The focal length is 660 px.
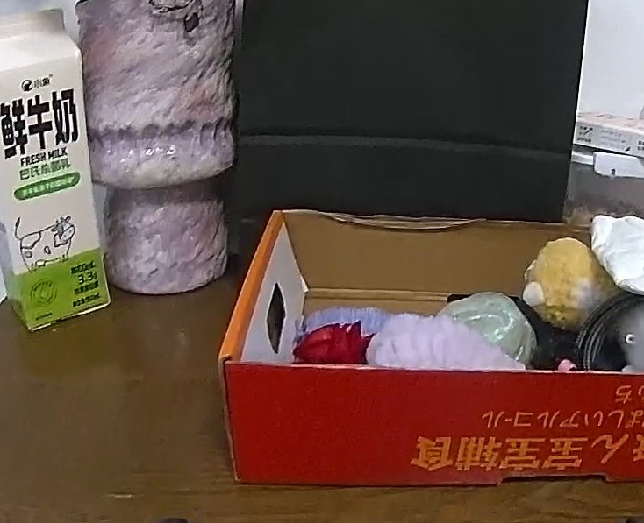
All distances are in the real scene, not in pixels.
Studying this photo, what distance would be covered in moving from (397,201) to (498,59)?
5.23 inches

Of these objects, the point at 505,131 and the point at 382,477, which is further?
the point at 505,131

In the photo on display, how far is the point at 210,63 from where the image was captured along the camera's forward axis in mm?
467

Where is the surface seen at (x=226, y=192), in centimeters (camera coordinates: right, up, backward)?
(-7.8, 5.7, -52.8)

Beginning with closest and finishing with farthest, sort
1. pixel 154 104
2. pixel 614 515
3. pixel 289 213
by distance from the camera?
pixel 614 515 < pixel 154 104 < pixel 289 213

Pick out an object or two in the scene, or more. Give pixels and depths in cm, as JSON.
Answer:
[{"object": "bench", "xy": [60, 478], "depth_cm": 30.8}, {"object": "red box", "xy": [497, 428], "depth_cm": 28.4}]

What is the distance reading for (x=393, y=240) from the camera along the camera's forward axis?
0.488 m

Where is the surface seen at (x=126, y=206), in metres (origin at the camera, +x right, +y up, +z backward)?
(-0.152, 0.046, -0.496)

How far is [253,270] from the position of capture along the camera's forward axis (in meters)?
0.374

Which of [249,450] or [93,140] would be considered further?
[93,140]

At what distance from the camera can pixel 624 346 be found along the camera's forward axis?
34.3 cm

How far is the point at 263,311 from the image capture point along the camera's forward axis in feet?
1.189

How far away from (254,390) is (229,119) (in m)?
0.274

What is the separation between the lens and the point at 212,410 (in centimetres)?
36.8

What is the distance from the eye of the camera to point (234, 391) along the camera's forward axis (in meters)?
0.283

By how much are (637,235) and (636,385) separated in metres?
0.139

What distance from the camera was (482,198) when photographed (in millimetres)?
490

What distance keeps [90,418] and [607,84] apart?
20.79 inches
